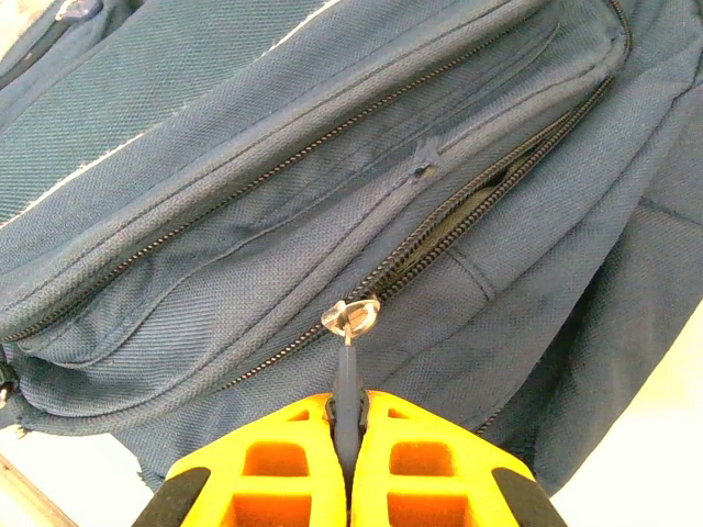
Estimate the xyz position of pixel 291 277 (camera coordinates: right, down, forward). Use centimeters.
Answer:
(-1.6, 0.4, 11.8)

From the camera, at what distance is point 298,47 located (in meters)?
0.121

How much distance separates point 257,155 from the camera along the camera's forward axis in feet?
0.381

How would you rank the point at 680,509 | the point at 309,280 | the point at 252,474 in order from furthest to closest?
1. the point at 680,509
2. the point at 309,280
3. the point at 252,474

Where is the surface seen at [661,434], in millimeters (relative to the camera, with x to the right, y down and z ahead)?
(120, 66, 164)

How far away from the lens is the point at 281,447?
0.235ft

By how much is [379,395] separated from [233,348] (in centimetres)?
4.7

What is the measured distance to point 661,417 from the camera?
16.5 centimetres

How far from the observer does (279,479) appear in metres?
0.060

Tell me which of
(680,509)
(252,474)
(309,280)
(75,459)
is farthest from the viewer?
(75,459)

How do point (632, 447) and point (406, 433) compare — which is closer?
point (406, 433)

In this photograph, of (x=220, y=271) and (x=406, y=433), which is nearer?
(x=406, y=433)

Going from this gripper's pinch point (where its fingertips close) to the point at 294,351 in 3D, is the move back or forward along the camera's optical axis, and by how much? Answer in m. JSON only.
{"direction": "forward", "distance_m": 0.033}

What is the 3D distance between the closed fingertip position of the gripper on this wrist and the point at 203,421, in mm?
58

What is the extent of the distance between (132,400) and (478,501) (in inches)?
4.05

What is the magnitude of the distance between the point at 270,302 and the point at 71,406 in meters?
0.067

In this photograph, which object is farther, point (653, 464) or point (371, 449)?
point (653, 464)

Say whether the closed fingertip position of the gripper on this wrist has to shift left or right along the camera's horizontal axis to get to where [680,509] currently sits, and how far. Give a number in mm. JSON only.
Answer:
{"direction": "right", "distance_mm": 121}

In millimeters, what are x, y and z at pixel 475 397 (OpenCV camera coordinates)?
(40, 44, 138)

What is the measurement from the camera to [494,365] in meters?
0.139

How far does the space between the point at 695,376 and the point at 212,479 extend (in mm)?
184

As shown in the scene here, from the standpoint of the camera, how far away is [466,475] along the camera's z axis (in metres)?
0.061

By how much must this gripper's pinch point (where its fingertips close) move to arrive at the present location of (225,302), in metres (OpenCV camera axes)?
(-0.034, -0.023, 0.024)

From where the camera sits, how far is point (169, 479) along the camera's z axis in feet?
0.198

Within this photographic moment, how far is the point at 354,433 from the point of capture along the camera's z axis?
0.073m
